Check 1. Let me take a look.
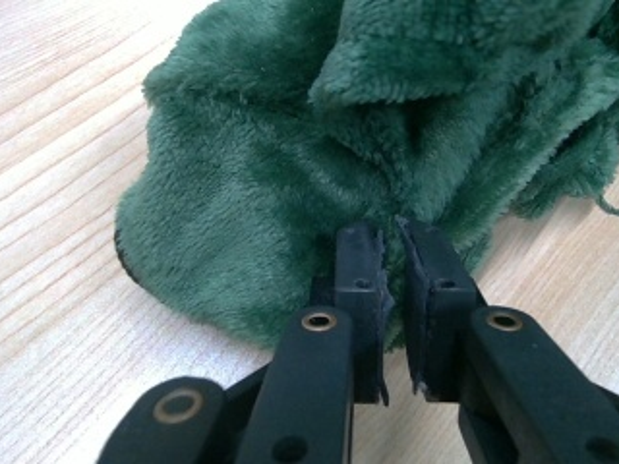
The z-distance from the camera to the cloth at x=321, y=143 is 9 cm.
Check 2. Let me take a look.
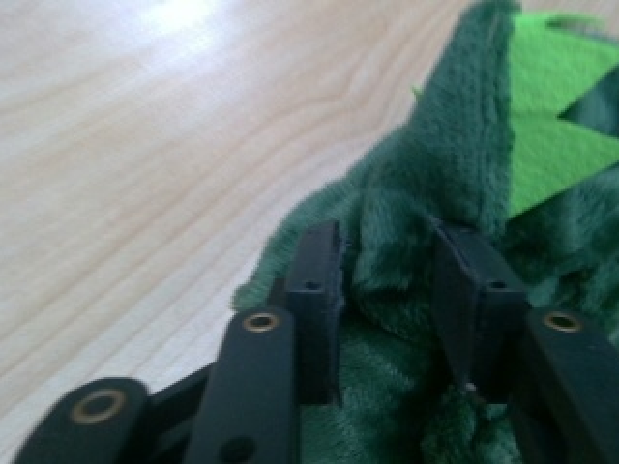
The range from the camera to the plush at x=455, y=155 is 10 cm.
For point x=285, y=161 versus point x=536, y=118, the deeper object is point x=285, y=161.
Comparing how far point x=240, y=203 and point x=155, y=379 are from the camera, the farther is point x=240, y=203.
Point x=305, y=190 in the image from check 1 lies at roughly 9 cm from the camera.
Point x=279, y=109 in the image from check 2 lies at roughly 20 cm from the camera.
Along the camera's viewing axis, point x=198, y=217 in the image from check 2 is 17 cm out.
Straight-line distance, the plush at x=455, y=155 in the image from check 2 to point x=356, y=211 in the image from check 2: 3 cm.
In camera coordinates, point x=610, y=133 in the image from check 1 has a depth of 12 cm.
